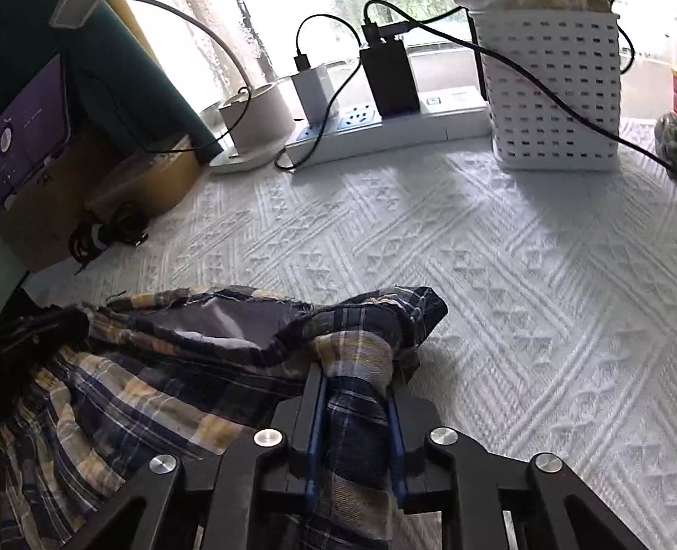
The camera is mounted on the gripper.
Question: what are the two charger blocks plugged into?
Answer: the white power strip

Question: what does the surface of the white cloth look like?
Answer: It has a raised woven texture with diagonal lines and small triangles.

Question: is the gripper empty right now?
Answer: No, it has a fold of plaid fabric between its jaws.

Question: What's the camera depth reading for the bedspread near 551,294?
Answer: The bedspread near 551,294 sits about 13.9 centimetres away.

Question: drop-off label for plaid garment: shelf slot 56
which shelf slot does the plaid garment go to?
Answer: shelf slot 56

